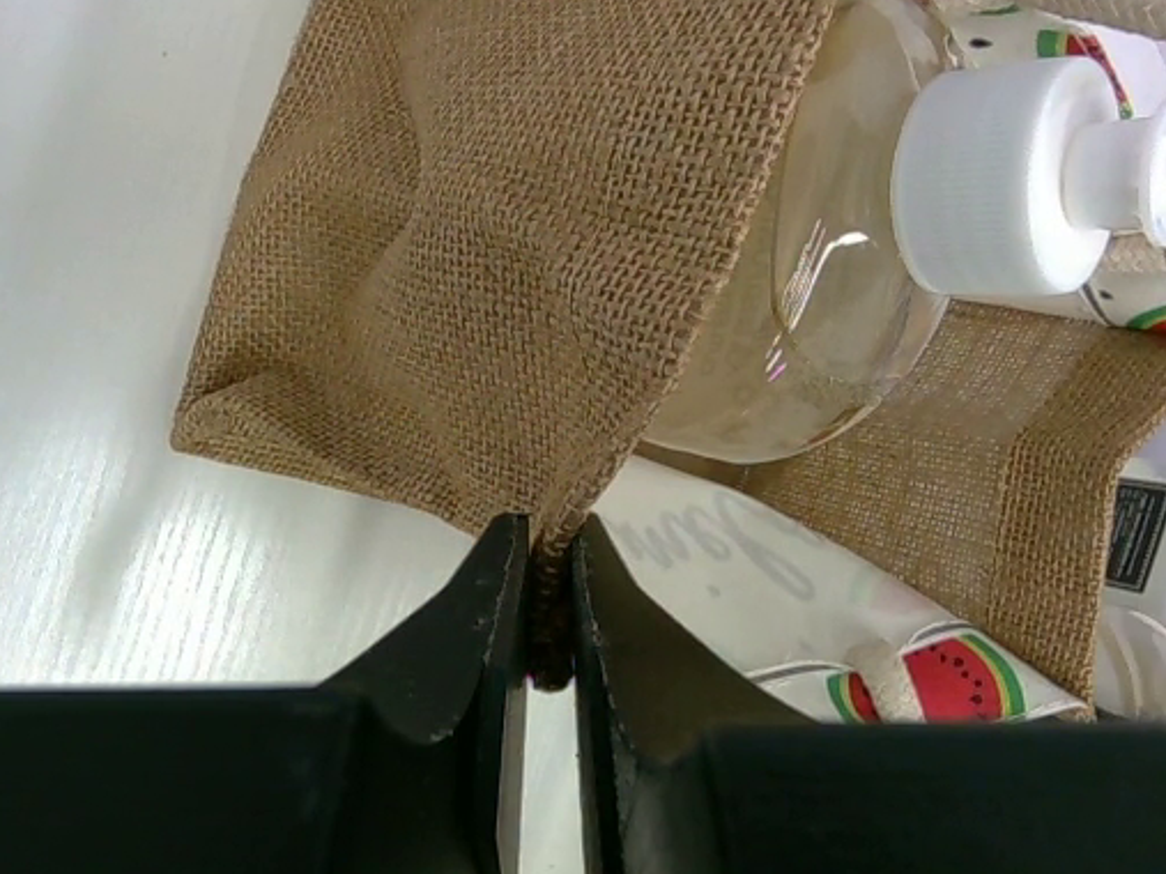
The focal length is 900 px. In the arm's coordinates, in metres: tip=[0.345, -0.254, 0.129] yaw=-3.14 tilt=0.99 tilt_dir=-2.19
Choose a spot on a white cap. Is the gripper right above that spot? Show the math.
White cap: pixel (1033, 171)
Where the gripper would land: (440, 509)
Offset right in the picture: about 0.023 m
Offset up in the picture: about 0.054 m
Picture right, in the arm's axes = (cos(yaw), sin(yaw)) = (cos(-3.14), sin(-3.14)) = (-1.000, -0.002)
Picture up, in the arm's axes = (-sin(yaw), cos(yaw)) = (0.002, -1.000)
Move = offset right * picture right + offset up * picture up = 0.023 * (-1.000, -0.002) + 0.054 * (0.002, -1.000) = (-0.023, -0.054) m
Goal = tip + move = (0.345, -0.254) + (-0.023, -0.054) = (0.322, -0.308) m
Distance to move = sqrt((-0.023)^2 + (-0.054)^2) = 0.059 m
Lined up (within 0.02 m)? 0.059 >= 0.02, so no
